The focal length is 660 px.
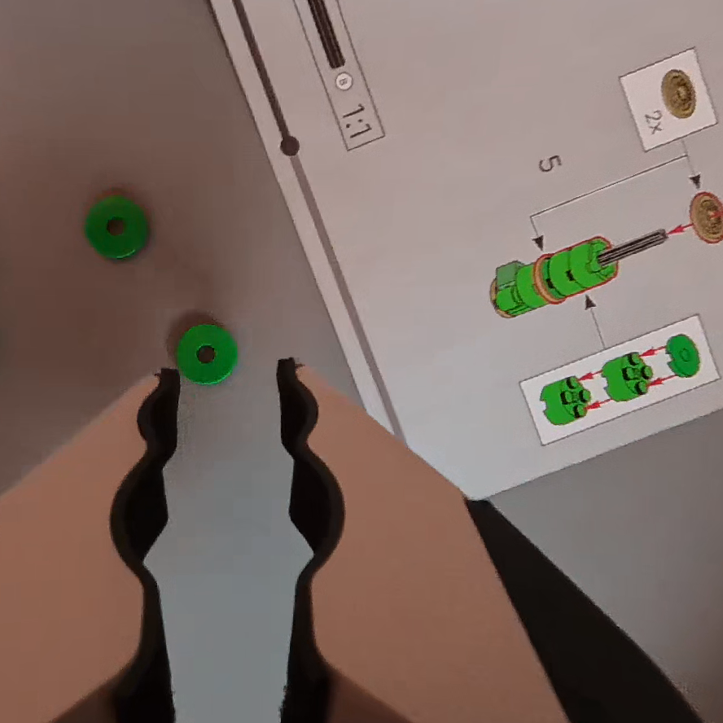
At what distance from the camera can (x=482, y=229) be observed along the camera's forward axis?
0.186 metres

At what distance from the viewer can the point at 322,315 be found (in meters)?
0.178

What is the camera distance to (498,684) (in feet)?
0.232

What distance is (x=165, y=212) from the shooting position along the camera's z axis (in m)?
0.171

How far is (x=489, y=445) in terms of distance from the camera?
0.184m

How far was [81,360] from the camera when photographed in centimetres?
16.5

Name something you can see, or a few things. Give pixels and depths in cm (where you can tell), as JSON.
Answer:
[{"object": "open instruction booklet", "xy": [598, 76], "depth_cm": 19.3}, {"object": "flat green ring tile", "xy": [207, 352]}]

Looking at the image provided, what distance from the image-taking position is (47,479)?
92 millimetres

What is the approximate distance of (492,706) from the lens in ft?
0.223
